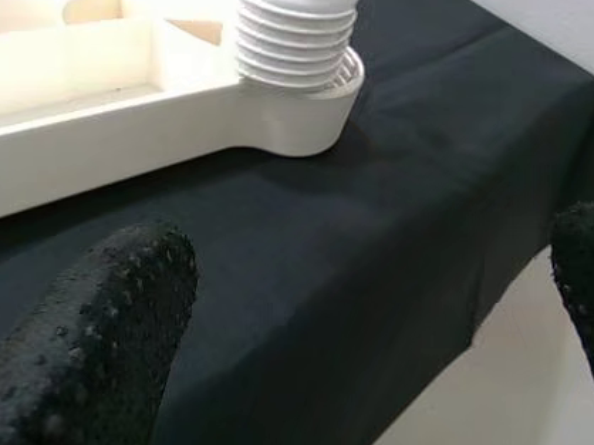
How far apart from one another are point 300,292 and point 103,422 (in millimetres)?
149

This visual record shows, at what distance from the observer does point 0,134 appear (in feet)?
0.610

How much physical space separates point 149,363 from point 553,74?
1.177 ft

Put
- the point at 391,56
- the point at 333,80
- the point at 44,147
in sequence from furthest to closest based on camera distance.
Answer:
the point at 391,56, the point at 333,80, the point at 44,147

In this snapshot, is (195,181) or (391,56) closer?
(195,181)

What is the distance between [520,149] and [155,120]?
198mm

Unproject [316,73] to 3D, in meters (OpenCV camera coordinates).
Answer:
(0.008, -0.061, 0.233)

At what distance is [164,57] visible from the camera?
0.840 ft

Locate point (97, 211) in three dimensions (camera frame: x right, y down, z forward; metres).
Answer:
(-0.074, -0.005, 0.220)

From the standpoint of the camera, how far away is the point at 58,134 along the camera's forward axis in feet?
0.652

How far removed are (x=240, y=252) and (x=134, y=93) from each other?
97 mm

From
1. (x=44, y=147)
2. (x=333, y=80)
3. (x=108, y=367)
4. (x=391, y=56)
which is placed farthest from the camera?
(x=391, y=56)

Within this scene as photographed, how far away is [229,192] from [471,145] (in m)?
0.135

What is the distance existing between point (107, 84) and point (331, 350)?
0.493ft

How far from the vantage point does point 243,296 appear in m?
0.206

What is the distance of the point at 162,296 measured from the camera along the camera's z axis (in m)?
0.088

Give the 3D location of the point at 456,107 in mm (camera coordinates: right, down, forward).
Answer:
(90, -65, 316)

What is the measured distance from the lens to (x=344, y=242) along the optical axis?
233 mm

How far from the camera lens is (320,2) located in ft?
0.702

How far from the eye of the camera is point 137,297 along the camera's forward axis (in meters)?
0.080

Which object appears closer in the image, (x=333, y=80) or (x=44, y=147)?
(x=44, y=147)

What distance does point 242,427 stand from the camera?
0.652ft

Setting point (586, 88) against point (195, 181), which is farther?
point (586, 88)
